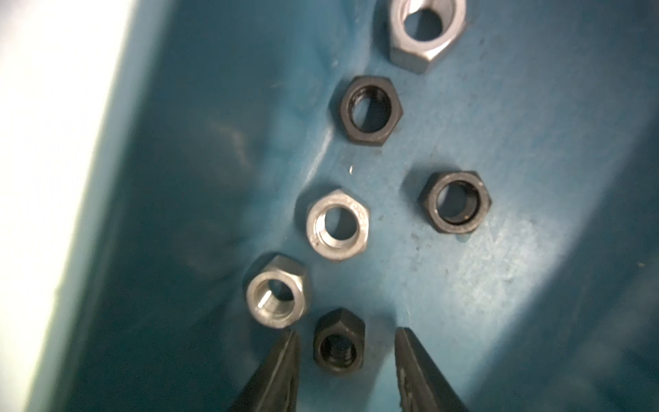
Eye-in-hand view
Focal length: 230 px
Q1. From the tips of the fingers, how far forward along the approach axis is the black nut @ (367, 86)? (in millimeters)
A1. 27 mm.

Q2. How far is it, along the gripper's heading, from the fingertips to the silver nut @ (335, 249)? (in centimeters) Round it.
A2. 1 cm.

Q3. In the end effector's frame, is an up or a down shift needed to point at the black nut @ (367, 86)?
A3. Up.

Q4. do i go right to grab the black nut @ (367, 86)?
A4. Yes.

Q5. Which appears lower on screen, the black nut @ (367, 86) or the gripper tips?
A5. The gripper tips.

